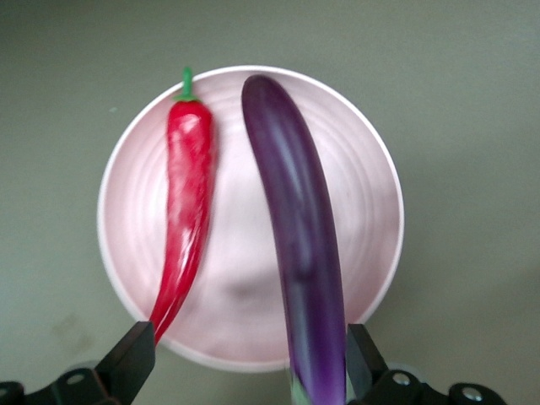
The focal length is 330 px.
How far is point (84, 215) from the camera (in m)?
0.240
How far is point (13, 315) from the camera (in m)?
0.244
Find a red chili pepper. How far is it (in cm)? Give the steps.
Pixel: (190, 124)
Edge pixels: (167, 205), (209, 209)
Apparent span = sqrt((209 - 167)^2 + (209 - 205)^2) = 42 px
True span ≈ 2.7 cm
Depth = focal length * true span / apparent span = 330 * 2.7 / 42 = 21.2 cm
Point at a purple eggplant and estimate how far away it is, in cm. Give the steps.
Pixel: (278, 131)
Edge pixels: (275, 244), (335, 233)
Apparent span = sqrt((335 - 275)^2 + (244 - 233)^2) = 61 px
True span ≈ 3.5 cm
Depth = focal length * true span / apparent span = 330 * 3.5 / 61 = 18.9 cm
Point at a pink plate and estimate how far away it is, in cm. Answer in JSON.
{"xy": [228, 326], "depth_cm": 23.2}
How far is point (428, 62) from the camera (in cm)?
22.9
